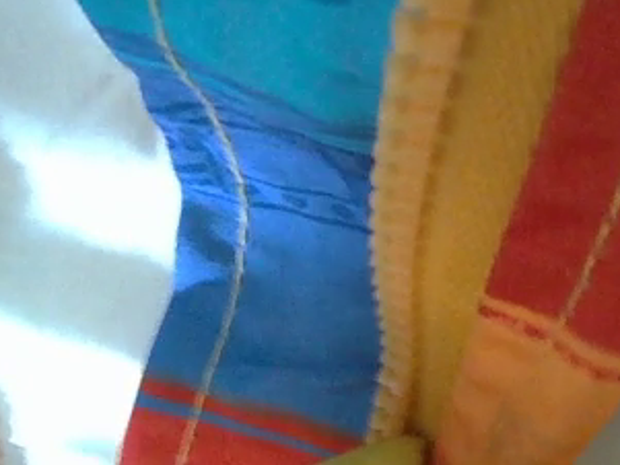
(1) Tell which is farther away: pixel (213, 398) or pixel (439, 122).
a) pixel (213, 398)
b) pixel (439, 122)
Solution: a
(2) Q: distance between pixel (186, 282) and pixel (515, 192)?
a) 4.1 cm
b) 11.3 cm
c) 2.4 cm
d) 6.8 cm
Solution: a
(3) Camera-to-pixel (250, 93) range?
a) 7.3 cm
b) 46.5 cm
c) 13.5 cm
d) 25.0 cm
Solution: a
(4) Is pixel (186, 282) further back in the scene than pixel (515, 192)?
a) Yes
b) No
Solution: a
